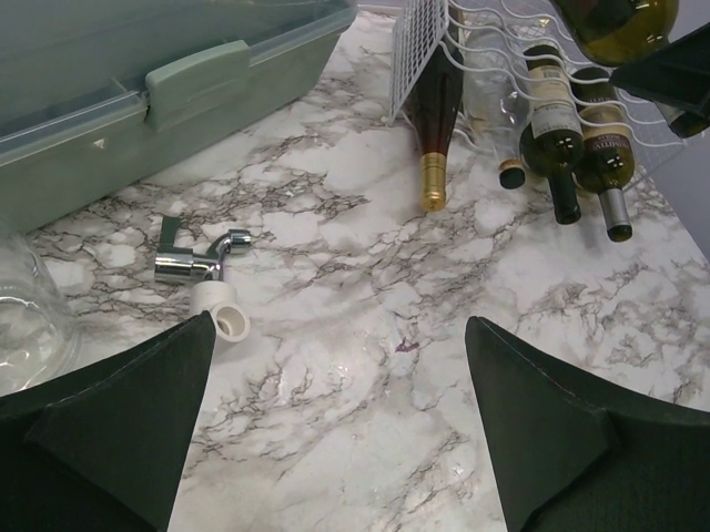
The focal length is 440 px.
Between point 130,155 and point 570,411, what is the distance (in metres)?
0.376

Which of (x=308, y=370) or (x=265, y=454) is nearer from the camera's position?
(x=265, y=454)

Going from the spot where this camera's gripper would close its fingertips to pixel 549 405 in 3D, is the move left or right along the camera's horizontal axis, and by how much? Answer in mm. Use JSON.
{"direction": "right", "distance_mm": 45}

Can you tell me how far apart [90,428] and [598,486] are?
0.090 metres

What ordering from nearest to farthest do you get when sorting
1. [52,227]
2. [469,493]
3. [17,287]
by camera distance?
[17,287] < [52,227] < [469,493]

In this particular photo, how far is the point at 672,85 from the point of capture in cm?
31.4

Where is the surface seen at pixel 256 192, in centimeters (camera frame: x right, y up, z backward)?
(-10.5, 8.1, -44.7)

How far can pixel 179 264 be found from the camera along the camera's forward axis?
0.359 meters

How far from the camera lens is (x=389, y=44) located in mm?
639

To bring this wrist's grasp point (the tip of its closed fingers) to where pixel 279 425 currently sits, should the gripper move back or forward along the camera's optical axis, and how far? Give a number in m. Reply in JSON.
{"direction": "forward", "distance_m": 0.208}

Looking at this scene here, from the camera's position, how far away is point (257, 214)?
1.431ft

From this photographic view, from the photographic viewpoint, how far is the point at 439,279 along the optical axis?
0.482 m

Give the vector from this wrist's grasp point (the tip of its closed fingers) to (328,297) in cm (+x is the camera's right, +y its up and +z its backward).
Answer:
(-2.2, -0.7, -27.5)

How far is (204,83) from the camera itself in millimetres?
331

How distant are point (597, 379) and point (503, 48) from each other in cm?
58.7

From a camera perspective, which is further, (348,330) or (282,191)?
(282,191)

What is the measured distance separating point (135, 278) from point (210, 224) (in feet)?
0.275

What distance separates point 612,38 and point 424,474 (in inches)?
15.68

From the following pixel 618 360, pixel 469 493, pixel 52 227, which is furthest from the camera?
pixel 618 360

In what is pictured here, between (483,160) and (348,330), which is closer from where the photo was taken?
(348,330)

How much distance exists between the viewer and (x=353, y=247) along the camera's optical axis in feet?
1.507

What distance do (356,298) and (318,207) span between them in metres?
0.108

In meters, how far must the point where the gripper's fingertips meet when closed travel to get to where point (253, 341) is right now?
0.249

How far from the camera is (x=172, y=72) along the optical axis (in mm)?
301

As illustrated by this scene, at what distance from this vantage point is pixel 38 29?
0.237 metres

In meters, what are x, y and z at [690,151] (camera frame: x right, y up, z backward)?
(0.552, 0.200, -0.715)

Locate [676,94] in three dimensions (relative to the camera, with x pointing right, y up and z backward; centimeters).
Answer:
(23.1, 12.8, -31.2)
